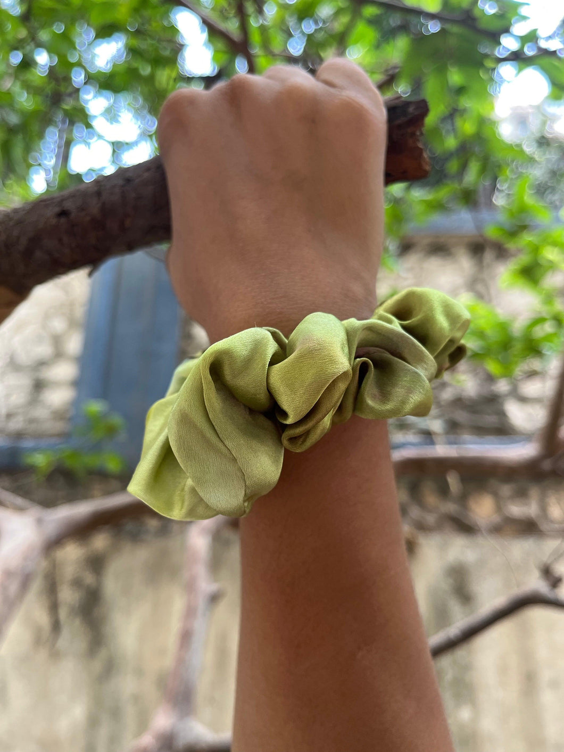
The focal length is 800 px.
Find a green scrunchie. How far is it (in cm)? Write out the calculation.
Pixel: (287, 399)
Edge pixels: (131, 480), (462, 309)
Size in the image = √((462 - 131)² + (480 - 309)²) = 373 px
True size ≈ 12.0 cm
Distance from the camera = focal length × true size / size in the image = 800 × 12.0 / 373 = 25.7 cm
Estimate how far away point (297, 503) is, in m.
0.272
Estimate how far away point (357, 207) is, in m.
0.312
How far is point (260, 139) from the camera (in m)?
0.318
